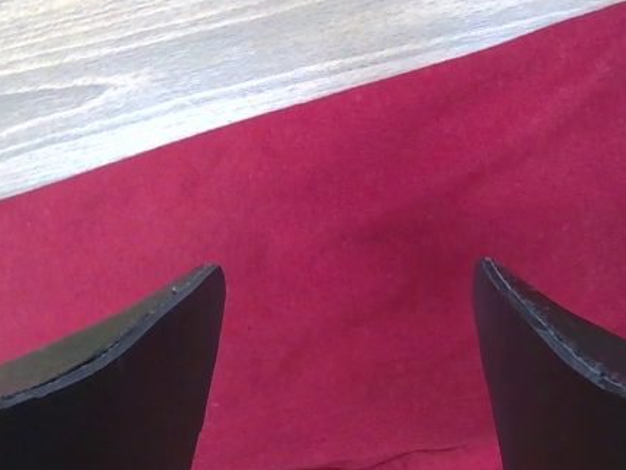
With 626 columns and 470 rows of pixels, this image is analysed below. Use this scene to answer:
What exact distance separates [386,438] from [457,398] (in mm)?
32

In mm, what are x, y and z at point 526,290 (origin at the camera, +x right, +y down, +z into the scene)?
(44, 11, 115)

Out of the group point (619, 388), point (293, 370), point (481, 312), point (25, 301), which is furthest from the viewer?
point (25, 301)

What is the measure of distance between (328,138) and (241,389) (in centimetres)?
10.4

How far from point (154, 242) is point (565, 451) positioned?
188 millimetres

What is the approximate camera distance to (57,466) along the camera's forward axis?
7.5cm

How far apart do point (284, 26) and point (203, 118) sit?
4.8cm

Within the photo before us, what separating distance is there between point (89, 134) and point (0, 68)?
49mm

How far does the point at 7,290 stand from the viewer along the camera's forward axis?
0.252 meters

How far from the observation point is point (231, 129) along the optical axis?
0.225 meters

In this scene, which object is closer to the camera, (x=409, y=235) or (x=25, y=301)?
(x=409, y=235)

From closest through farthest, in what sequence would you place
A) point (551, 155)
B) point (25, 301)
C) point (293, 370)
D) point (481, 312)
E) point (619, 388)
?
point (619, 388) → point (481, 312) → point (551, 155) → point (293, 370) → point (25, 301)

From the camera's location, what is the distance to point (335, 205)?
0.718 feet

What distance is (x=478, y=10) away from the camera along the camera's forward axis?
201mm

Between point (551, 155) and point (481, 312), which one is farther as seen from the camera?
point (551, 155)

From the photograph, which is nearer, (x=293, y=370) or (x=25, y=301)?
(x=293, y=370)

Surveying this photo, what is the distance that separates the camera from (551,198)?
0.199 meters

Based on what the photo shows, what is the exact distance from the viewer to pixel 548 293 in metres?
0.204

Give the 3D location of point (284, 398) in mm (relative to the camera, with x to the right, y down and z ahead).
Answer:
(-11, 63, 229)

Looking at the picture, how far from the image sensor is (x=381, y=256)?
217 millimetres

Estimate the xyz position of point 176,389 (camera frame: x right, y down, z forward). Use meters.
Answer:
(-0.026, 0.030, 0.117)

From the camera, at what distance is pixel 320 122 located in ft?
0.710

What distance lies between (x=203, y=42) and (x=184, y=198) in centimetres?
6.2
